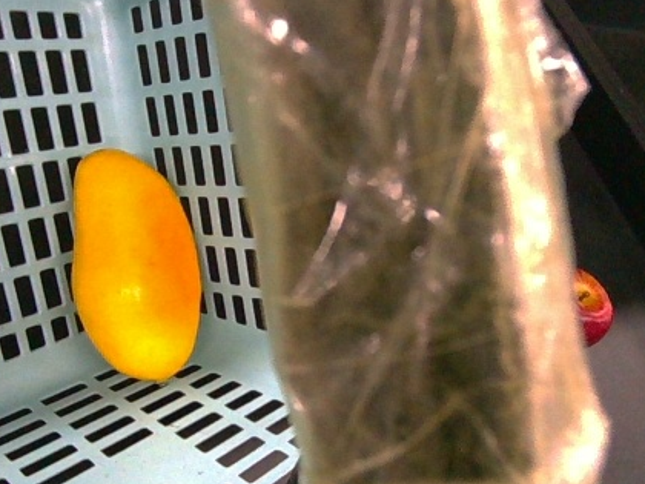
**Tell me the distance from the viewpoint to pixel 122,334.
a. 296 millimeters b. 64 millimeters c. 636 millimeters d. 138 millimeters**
a.

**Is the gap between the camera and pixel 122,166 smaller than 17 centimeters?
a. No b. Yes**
a.

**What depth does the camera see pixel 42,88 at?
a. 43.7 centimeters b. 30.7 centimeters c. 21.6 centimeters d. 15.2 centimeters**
b.

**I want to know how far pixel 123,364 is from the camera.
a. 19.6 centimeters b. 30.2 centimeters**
b.

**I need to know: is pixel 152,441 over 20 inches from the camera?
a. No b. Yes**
a.

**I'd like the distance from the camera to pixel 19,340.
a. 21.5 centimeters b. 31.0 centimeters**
b.

